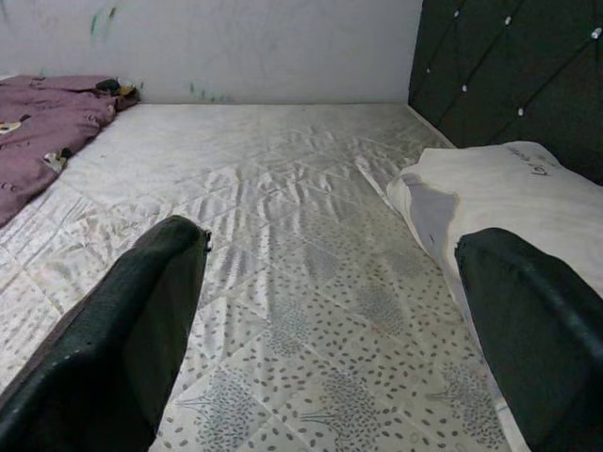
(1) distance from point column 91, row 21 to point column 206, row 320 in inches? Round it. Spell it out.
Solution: fifty-one inches
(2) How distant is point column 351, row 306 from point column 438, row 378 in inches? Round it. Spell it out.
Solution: six inches
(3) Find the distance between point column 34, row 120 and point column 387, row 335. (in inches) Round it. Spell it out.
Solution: forty-eight inches
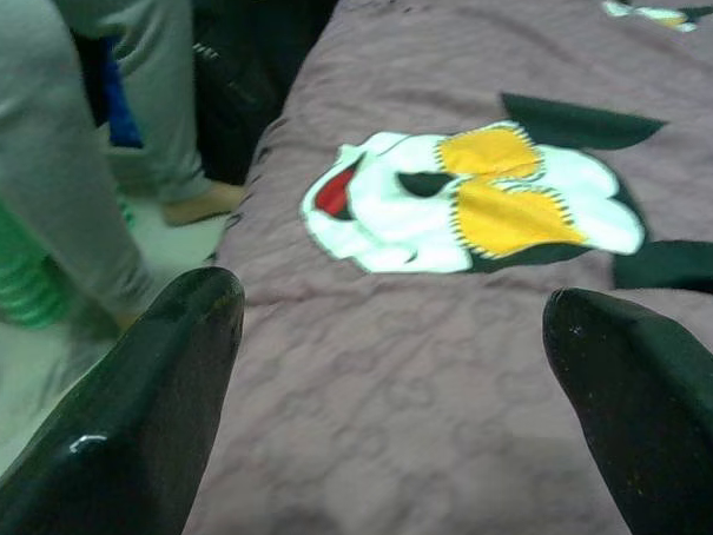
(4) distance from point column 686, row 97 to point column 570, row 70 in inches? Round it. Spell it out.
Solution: four inches
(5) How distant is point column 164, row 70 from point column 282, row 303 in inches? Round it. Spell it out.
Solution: twenty-nine inches
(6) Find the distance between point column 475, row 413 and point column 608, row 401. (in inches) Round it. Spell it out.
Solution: three inches
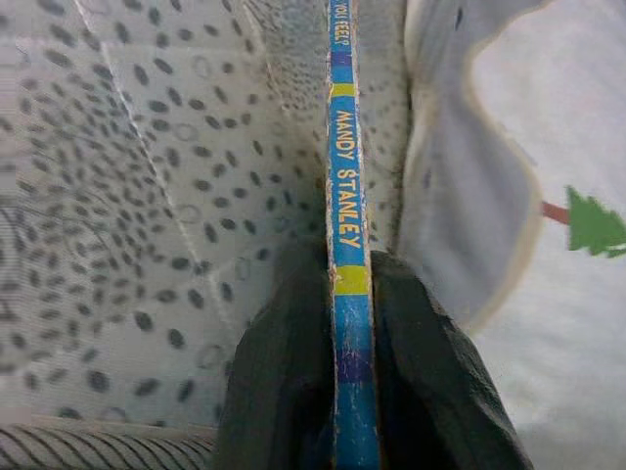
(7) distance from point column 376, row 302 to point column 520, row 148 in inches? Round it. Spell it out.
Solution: nine inches
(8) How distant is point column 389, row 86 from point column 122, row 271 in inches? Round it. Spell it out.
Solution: ten inches
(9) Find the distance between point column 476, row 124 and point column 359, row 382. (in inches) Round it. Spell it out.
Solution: ten inches
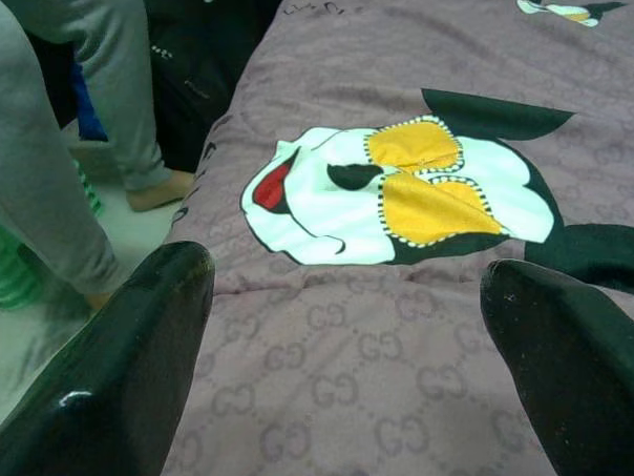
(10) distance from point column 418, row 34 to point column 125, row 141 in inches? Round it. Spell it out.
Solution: twenty-five inches
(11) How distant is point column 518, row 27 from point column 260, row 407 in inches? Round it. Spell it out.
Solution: nineteen inches
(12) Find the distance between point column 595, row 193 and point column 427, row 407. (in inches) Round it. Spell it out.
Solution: seven inches
